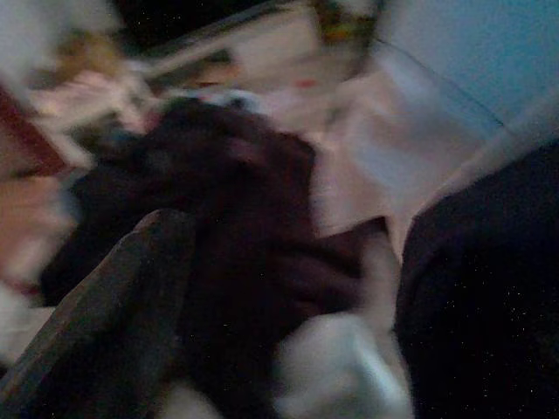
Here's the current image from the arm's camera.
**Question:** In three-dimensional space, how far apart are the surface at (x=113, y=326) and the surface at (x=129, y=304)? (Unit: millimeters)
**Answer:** 5 mm or so.

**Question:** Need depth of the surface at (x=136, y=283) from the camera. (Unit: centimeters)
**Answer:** I'd say 6.6 cm.

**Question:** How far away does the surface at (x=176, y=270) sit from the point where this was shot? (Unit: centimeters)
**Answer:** 8.4 cm, roughly.

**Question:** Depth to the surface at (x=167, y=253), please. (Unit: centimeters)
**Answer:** Looks like 8.0 cm.

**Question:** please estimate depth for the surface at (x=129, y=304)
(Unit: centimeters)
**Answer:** Depth: 6.4 cm.

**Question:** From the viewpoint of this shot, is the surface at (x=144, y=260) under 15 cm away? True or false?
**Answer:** True.

